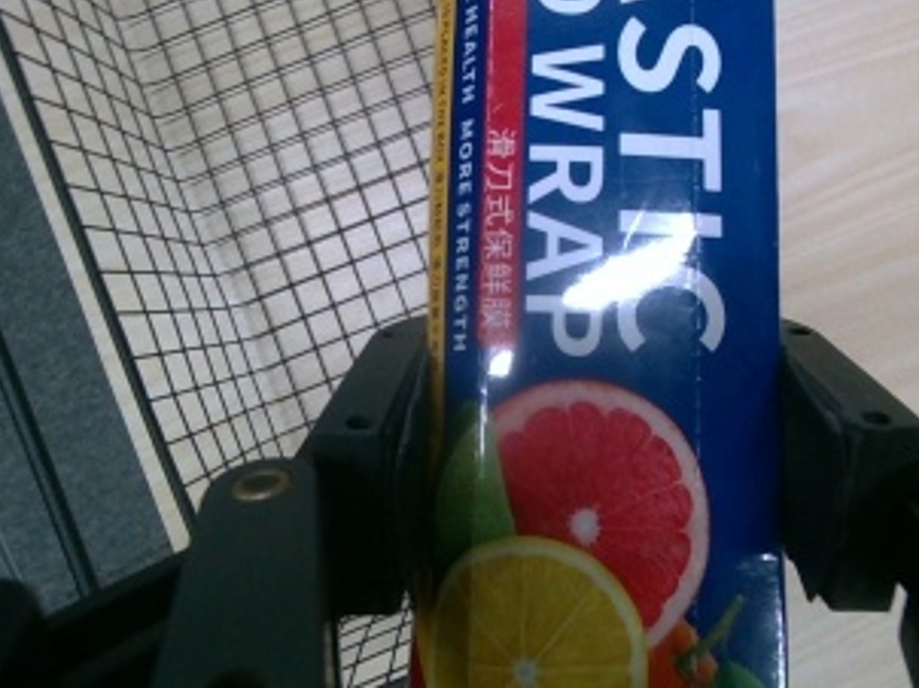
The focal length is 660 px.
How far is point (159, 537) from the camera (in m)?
0.876
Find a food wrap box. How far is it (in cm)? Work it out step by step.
Position in the image: (601, 582)
Endpoints: (433, 322), (777, 322)
Apparent size = 777 - 433 = 344 px
True size ≈ 4.6 cm
Depth = focal length * true size / apparent size = 660 * 4.6 / 344 = 8.8 cm
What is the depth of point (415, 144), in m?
0.253
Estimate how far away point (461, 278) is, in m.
0.088
